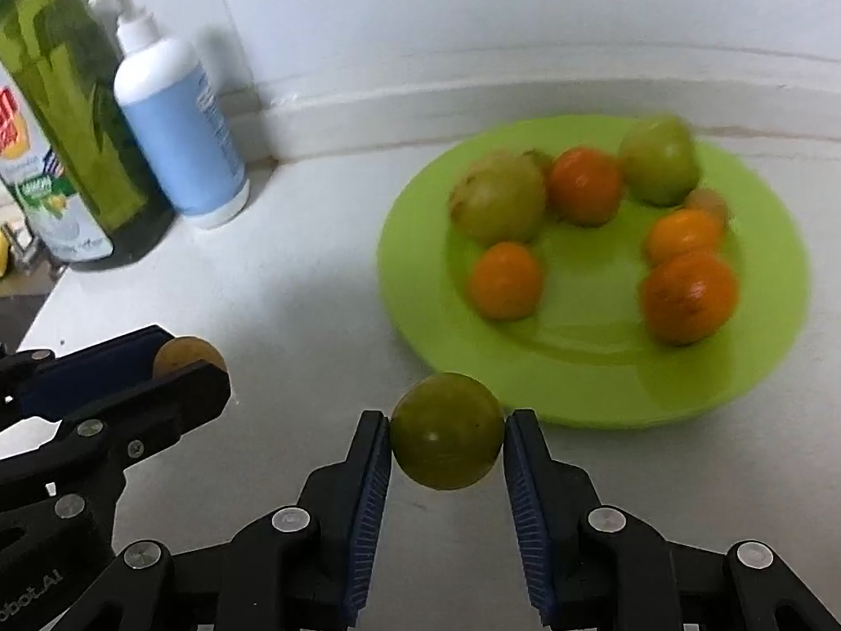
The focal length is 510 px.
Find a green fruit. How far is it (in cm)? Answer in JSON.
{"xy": [446, 429], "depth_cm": 11.2}
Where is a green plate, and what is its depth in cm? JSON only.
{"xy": [583, 363], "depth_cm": 20.2}
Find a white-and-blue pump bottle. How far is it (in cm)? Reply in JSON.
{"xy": [160, 87], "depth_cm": 24.9}
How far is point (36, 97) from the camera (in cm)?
21.5
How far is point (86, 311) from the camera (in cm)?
29.6
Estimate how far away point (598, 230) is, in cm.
26.2
